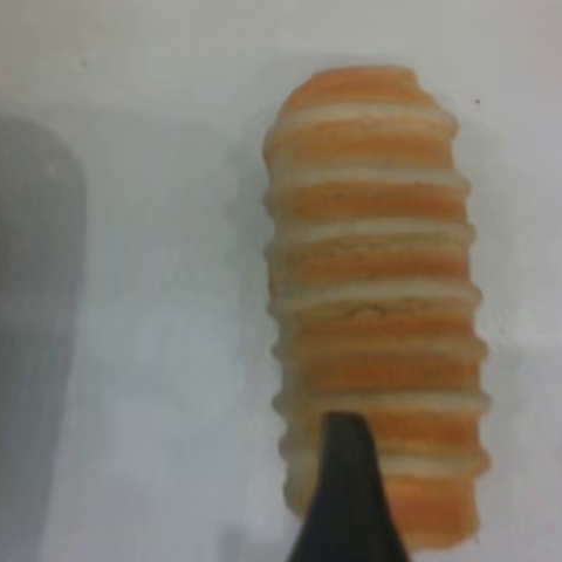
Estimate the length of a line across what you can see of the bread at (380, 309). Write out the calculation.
Real size ~ 6.3 cm
Edges: (274, 316), (478, 303)
Size in pixels = sqrt((478 - 274)**2 + (316 - 303)**2) = 204 px
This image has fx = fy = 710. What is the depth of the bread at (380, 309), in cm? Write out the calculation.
Depth = focal length * real size / size in pixels = 710 * 6.3 / 204 = 21.9 cm
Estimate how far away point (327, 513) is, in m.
0.09
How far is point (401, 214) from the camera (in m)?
0.22
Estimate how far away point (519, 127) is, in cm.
25.9
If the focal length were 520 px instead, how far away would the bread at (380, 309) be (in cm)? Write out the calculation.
Depth = focal length * real size / size in pixels = 520 * 6.3 / 204 = 16.1 cm
